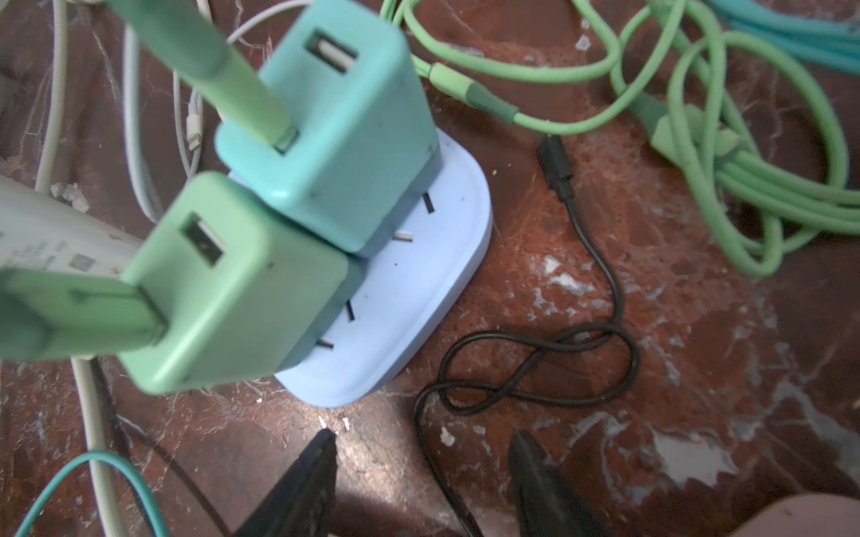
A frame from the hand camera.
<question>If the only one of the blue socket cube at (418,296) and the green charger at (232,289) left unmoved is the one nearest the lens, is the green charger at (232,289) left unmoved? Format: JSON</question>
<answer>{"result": "yes"}</answer>
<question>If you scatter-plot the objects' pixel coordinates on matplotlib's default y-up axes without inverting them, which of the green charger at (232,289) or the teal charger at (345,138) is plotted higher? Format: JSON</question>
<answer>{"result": "the green charger"}</answer>
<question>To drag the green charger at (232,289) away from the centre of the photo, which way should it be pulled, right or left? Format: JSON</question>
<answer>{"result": "left"}</answer>
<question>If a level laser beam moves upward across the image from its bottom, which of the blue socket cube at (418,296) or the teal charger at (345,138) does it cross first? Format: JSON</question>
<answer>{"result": "the blue socket cube"}</answer>
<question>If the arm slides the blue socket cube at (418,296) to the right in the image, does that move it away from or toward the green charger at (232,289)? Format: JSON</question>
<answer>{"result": "away from"}</answer>
